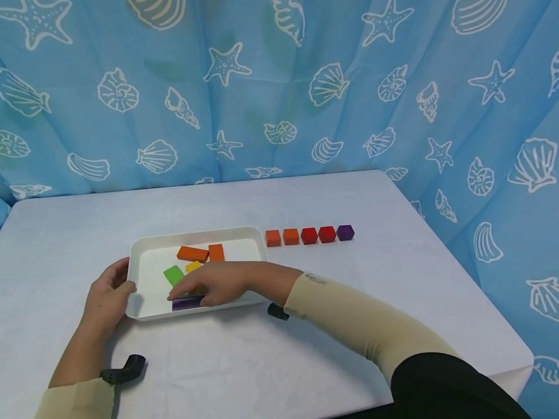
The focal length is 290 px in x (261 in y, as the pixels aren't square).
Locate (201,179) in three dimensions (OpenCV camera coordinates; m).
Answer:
(-0.213, -0.091, 0.777)

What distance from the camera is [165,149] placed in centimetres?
67.3

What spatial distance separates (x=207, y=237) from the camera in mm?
628

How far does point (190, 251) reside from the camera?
60.6 centimetres

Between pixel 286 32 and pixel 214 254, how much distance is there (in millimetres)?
495

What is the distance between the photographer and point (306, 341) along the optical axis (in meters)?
0.517

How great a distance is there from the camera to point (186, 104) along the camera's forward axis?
595mm

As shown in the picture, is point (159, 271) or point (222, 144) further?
point (222, 144)

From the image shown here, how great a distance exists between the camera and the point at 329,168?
2.810 feet

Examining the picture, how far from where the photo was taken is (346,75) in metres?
0.646

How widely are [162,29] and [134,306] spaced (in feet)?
1.780

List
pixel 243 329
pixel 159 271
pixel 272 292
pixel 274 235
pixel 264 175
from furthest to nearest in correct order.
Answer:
1. pixel 264 175
2. pixel 274 235
3. pixel 159 271
4. pixel 243 329
5. pixel 272 292

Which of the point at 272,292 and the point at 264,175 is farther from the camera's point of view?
the point at 264,175

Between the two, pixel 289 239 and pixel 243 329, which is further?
pixel 289 239

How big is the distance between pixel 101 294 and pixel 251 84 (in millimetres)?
522

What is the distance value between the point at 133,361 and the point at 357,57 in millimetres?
754

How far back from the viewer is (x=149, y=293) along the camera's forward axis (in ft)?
1.759

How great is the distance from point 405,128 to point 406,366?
0.684m

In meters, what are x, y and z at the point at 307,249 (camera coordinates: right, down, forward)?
(0.063, 0.102, 0.665)

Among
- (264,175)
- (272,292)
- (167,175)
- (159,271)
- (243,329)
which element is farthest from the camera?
(264,175)

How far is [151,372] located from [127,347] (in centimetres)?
6.2

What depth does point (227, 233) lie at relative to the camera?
64.2 centimetres

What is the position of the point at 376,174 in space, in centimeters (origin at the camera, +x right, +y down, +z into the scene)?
(29.5, -11.8, 90.2)
